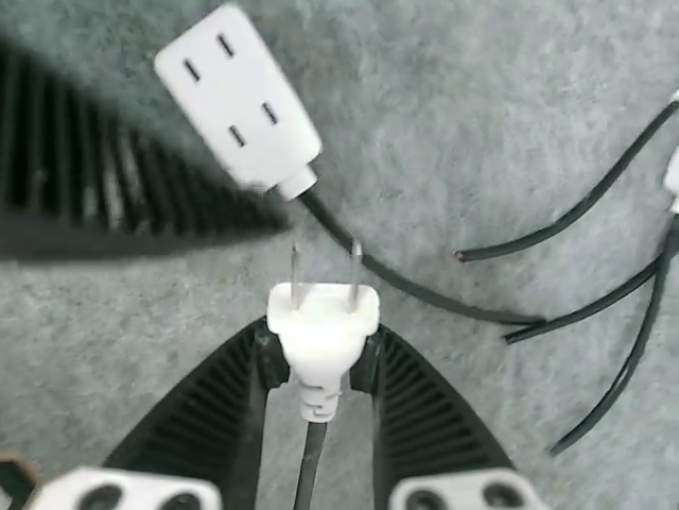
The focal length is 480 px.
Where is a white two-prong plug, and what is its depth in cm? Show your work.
Pixel: (321, 318)
Opposite edges: (281, 345), (379, 309)
Span in pixels = √((379 - 281)² + (345 - 309)²) = 104 px
Actual span ≈ 2.6 cm
Distance from the camera = focal length × actual span / span in pixels = 480 × 2.6 / 104 = 12.0 cm
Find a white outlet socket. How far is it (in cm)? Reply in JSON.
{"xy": [239, 96], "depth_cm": 15.1}
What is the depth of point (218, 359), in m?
0.108
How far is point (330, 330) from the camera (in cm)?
11.8
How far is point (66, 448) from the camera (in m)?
0.174
